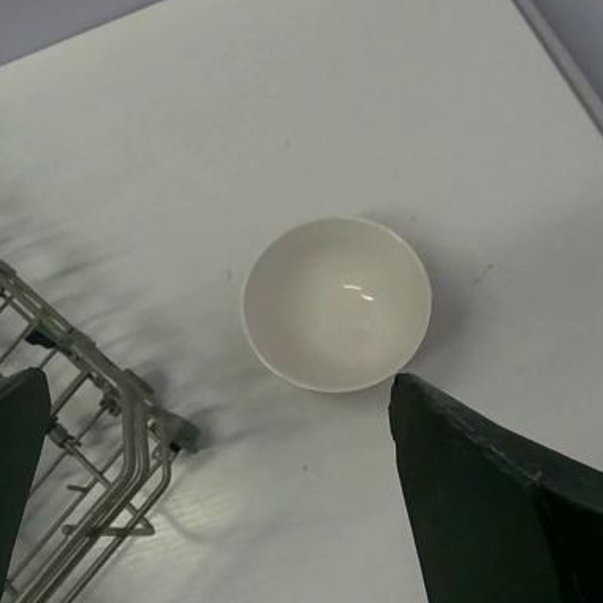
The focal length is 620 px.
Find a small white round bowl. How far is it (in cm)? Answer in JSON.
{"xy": [339, 293], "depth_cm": 44.3}
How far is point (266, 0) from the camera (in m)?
0.553
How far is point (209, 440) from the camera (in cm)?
42.5
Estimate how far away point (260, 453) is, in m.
0.415
